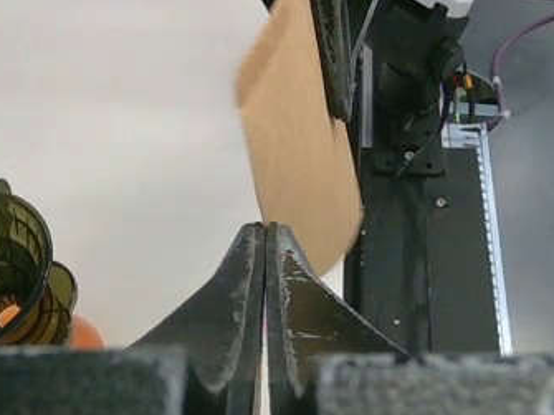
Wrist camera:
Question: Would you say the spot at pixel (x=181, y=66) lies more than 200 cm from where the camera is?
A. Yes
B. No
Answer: B

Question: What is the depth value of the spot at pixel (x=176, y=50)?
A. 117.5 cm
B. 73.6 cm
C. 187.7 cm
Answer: B

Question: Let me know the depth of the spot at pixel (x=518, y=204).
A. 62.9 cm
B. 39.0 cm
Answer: A

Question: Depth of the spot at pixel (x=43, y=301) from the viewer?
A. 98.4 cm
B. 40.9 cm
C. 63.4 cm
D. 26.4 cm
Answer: B

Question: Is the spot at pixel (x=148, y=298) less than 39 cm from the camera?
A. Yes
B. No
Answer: B

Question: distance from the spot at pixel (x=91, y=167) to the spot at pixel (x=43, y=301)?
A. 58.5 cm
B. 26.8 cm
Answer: B

